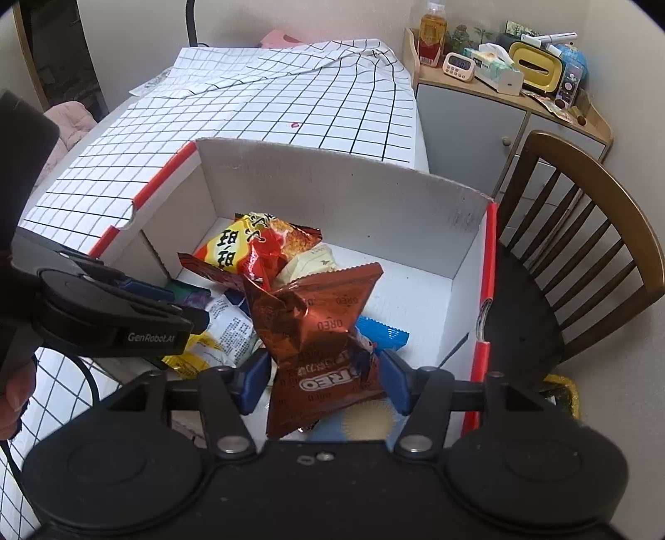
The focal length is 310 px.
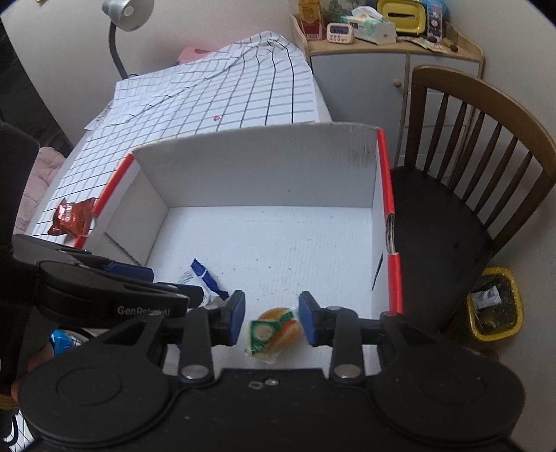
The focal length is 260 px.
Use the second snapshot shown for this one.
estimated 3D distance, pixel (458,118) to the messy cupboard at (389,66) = 9.7 inches.
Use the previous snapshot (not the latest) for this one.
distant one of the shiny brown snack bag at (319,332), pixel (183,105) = Pixel (183,105).
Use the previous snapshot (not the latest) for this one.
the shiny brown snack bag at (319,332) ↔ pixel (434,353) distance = 6.5 inches.
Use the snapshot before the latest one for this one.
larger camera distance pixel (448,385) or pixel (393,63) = Pixel (393,63).
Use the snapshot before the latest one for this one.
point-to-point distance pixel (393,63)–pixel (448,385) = 31.0 inches.
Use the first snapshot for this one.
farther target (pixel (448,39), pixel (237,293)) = Pixel (448,39).
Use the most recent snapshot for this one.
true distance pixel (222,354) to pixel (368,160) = 9.0 inches.
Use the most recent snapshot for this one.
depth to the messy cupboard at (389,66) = 22.4 inches.
